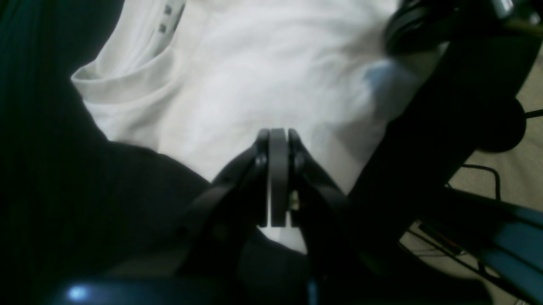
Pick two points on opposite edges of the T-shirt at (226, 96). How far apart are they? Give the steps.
Physical size ≈ 31.4 cm
Edges: (81, 96), (411, 96)
Size in pixels = 411 - 81 = 330 px
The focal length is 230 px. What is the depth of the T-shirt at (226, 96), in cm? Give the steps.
Distance = focal length × physical size / size in pixels = 230 × 31.4 / 330 = 21.9 cm
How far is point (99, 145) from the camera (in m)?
0.245
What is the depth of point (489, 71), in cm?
16.4
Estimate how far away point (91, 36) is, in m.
0.241
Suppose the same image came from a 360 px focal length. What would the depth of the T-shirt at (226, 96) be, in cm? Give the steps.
Distance = focal length × physical size / size in pixels = 360 × 31.4 / 330 = 34.3 cm
